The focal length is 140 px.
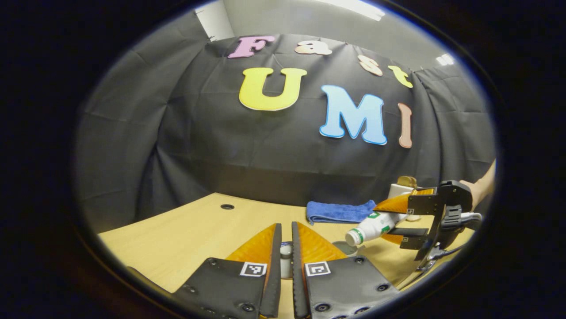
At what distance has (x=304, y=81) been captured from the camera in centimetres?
62.5

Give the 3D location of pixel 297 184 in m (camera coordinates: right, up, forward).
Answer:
(0.063, -0.109, 0.639)

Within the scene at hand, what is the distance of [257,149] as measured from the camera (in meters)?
0.629

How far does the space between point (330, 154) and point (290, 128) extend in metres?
0.229

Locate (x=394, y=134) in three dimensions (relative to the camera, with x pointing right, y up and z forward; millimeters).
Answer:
(631, 192, 606)

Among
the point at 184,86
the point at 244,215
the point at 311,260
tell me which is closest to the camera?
the point at 311,260

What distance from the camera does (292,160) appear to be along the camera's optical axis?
0.628m

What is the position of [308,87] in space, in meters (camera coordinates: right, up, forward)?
(0.128, 0.443, 0.624)

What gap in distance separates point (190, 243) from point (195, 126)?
62.6 cm

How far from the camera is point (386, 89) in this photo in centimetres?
60.7

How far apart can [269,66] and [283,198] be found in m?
0.826

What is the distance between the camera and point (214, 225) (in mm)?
358

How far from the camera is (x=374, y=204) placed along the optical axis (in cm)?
55.9

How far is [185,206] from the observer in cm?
43.0

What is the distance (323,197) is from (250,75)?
2.705 ft

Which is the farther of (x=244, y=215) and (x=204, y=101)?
(x=204, y=101)

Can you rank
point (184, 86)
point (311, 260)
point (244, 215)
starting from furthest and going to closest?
1. point (184, 86)
2. point (244, 215)
3. point (311, 260)

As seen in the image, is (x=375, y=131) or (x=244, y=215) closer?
(x=244, y=215)

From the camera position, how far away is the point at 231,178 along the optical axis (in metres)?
0.652

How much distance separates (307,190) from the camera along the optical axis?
0.642 m

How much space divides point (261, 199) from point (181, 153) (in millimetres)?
508

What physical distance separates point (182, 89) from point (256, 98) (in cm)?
49.4

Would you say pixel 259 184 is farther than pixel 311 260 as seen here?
Yes
